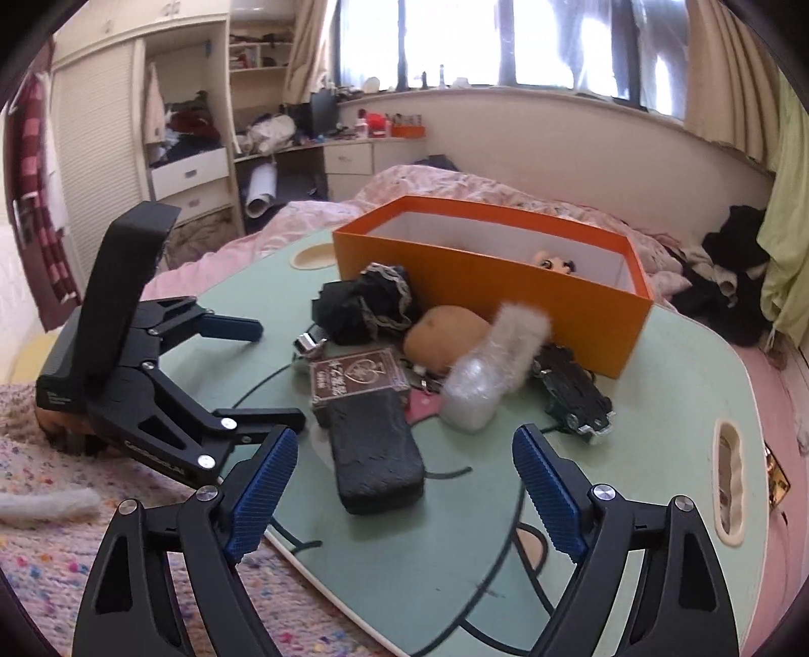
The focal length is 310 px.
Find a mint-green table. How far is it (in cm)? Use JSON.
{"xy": [455, 565], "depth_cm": 11.0}
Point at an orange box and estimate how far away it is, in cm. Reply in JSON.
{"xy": [485, 293], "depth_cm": 19.8}
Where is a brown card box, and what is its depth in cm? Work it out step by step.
Pixel: (359, 379)
Edges: (312, 395), (403, 371)
Span in pixels = √((403 - 312)² + (395 - 371)²) = 94 px
Physical span ≈ 5.4 cm
Depth = focal length × physical span / span in pixels = 310 × 5.4 / 94 = 17.8 cm
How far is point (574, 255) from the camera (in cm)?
25.9
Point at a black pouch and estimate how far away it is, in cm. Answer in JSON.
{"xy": [376, 449], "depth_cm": 13.1}
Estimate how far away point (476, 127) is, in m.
1.272
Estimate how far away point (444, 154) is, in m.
1.462
